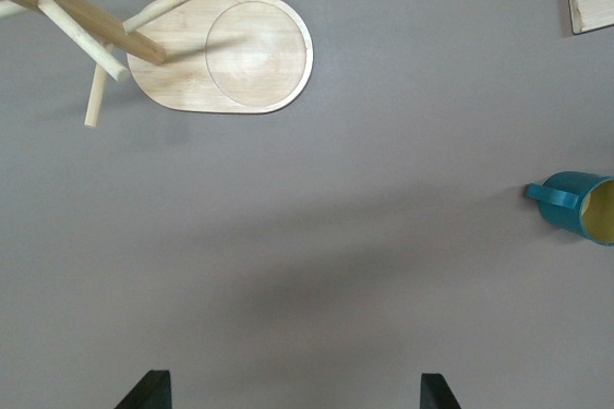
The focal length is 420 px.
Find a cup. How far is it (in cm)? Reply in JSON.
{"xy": [598, 207], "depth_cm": 55.0}
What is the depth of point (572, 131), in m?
0.55
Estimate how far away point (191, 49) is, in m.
0.50
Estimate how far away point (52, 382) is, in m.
0.59
